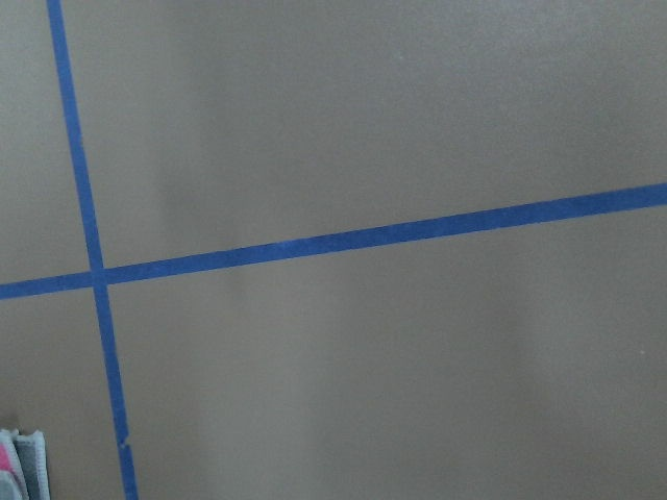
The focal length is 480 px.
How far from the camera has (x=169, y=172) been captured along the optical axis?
11.18 inches

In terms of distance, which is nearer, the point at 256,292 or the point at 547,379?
the point at 547,379

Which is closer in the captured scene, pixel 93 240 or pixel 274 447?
pixel 274 447

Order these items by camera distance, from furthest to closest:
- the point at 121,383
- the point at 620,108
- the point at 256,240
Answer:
1. the point at 121,383
2. the point at 256,240
3. the point at 620,108

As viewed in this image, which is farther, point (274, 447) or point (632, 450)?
point (274, 447)

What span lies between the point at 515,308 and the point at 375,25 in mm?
164

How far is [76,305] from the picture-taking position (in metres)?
0.30

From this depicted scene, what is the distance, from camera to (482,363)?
250mm

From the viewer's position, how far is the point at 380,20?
25.4cm

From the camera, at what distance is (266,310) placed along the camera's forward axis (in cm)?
27.4

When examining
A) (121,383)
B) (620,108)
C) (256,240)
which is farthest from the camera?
(121,383)

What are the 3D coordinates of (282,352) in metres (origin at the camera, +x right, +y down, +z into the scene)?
(-0.028, 0.058, 0.273)

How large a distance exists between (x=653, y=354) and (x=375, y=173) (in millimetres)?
162

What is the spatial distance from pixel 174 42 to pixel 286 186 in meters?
0.11

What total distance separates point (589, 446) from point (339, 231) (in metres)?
0.17

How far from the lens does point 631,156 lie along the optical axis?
0.755 feet

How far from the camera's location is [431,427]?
0.26m

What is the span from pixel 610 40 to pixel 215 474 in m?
0.31

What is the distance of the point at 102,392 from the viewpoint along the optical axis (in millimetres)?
297

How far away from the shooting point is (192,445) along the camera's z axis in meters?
0.29

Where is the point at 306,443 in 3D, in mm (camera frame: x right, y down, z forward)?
(-14, 109, 272)

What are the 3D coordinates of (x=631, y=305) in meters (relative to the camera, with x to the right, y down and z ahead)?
(0.144, 0.027, 0.233)

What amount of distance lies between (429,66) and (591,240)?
0.12 metres
